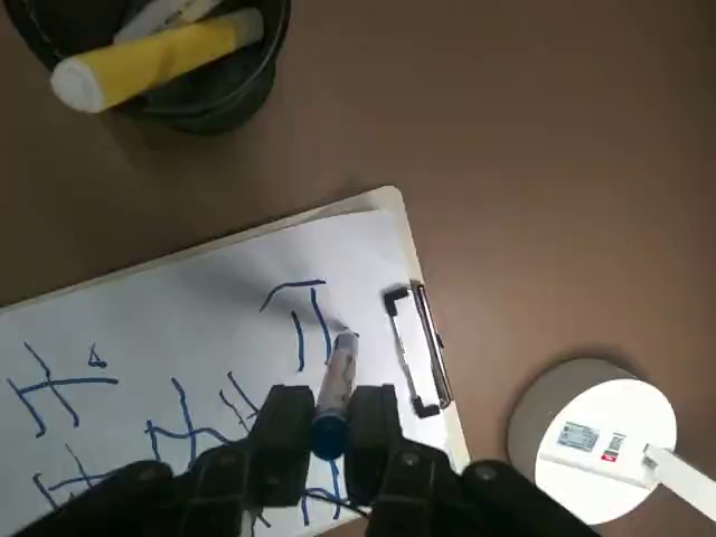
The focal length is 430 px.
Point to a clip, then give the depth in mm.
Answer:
(410, 349), 290 mm

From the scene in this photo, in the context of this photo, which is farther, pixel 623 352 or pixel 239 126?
pixel 623 352

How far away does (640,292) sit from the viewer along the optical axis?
1.069 feet

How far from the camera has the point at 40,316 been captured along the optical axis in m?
0.240

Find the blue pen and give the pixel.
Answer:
(332, 383)

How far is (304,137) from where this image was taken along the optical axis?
0.252 metres

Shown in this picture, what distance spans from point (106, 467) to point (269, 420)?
21.2cm

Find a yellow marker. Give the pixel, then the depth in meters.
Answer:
(158, 56), 0.152 meters

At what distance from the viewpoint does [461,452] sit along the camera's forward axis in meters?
0.320

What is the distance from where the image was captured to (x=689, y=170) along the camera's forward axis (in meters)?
0.312

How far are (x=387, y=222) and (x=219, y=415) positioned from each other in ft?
0.532

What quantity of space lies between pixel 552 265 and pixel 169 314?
255 mm

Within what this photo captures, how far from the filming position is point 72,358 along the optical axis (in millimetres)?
248

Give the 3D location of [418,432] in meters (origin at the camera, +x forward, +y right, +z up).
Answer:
(0.305, 0.041, -0.113)

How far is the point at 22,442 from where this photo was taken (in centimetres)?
25.2

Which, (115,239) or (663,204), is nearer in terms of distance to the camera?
(115,239)

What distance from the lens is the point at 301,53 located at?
242mm

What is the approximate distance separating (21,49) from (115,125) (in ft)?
0.172

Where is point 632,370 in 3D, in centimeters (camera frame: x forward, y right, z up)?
(34.0, 21.5, -7.7)

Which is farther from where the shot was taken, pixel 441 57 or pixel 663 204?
pixel 663 204
